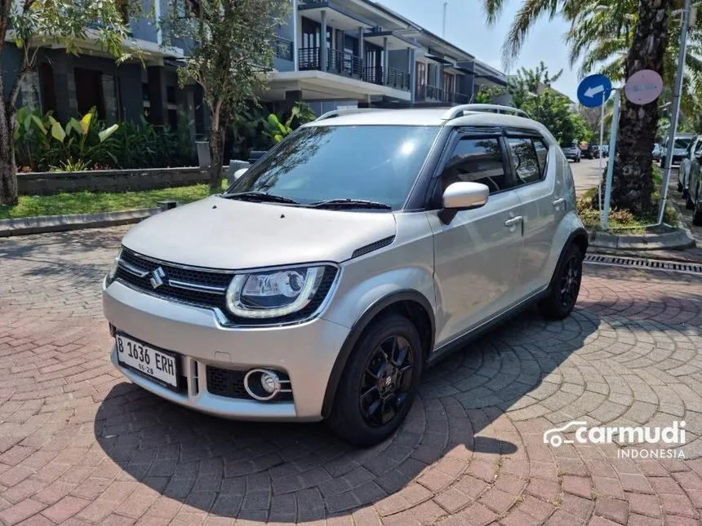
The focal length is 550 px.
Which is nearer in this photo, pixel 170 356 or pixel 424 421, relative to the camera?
pixel 170 356

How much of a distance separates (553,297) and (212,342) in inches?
136

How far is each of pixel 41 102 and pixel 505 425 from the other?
17496 mm

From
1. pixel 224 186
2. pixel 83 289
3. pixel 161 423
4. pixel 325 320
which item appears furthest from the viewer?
pixel 224 186

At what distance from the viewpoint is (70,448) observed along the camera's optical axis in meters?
3.01

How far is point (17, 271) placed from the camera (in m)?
6.69

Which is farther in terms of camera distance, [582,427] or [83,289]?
[83,289]

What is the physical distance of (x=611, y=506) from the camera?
2613 millimetres

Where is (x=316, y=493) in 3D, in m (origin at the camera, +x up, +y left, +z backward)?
(-1.11, 0.17, -2.65)

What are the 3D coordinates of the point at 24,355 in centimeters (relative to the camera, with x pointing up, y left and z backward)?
(-71, 249, -422)

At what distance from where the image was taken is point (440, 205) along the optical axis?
3.39 meters

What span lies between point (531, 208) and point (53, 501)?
3658 mm

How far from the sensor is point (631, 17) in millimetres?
13602

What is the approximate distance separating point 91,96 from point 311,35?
11362 millimetres

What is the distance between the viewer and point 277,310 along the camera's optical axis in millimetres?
2619

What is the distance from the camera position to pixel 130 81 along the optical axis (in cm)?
1792

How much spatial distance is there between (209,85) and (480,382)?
38.5ft

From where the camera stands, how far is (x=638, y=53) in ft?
31.6

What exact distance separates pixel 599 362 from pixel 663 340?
0.90 metres

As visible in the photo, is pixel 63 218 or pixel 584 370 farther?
pixel 63 218

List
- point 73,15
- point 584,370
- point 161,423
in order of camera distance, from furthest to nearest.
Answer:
1. point 73,15
2. point 584,370
3. point 161,423

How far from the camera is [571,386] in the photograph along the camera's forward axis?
3846 millimetres

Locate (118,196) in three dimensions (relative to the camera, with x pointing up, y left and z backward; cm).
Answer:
(149, 523, -1247)
